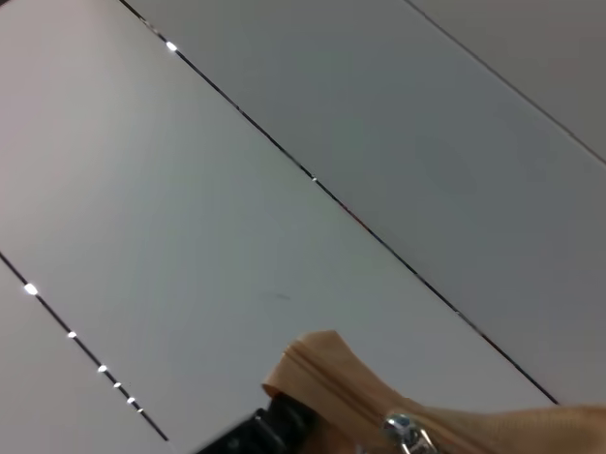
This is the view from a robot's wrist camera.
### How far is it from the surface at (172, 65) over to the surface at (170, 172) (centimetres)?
19.8 centimetres.

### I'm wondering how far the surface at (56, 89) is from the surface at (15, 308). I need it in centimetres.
35.8 centimetres.

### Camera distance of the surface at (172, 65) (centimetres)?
98.7 centimetres.

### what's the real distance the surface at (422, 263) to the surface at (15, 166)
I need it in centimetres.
62.9 centimetres.

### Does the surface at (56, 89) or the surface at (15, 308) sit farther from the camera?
The surface at (56, 89).

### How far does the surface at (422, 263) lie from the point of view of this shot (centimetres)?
85.3 centimetres.

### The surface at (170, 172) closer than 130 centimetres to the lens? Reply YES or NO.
YES.

